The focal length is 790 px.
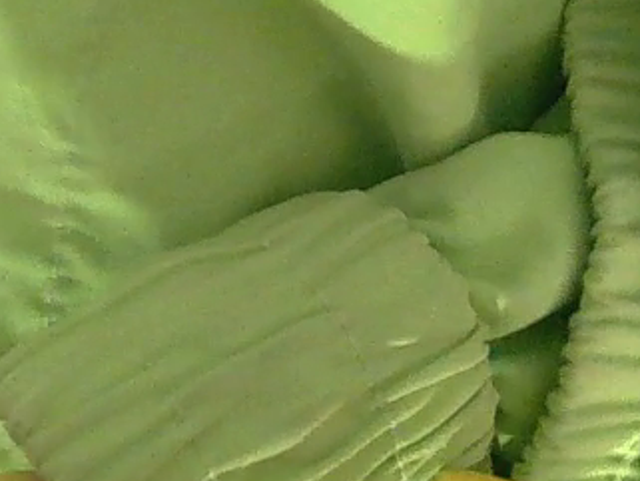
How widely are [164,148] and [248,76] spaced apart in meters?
0.014

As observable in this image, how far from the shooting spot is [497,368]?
0.094 metres

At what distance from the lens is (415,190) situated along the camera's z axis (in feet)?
0.305

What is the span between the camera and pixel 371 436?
3.34 inches

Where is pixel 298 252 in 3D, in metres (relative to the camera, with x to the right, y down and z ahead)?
(-0.003, 0.001, 0.087)

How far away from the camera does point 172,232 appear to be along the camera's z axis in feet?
0.326

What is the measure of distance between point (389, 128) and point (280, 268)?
0.090 ft

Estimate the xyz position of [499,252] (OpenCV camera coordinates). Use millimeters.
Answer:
(20, 1, 90)

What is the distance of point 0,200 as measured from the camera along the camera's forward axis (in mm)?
93

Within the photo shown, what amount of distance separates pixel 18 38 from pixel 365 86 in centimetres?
4.3

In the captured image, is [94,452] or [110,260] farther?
[110,260]

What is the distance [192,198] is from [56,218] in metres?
0.017

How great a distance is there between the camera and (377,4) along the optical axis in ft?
0.309

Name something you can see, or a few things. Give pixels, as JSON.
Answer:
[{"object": "shirred elastic band", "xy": [244, 400]}]

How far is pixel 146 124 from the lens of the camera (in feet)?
0.310

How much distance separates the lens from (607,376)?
93 mm
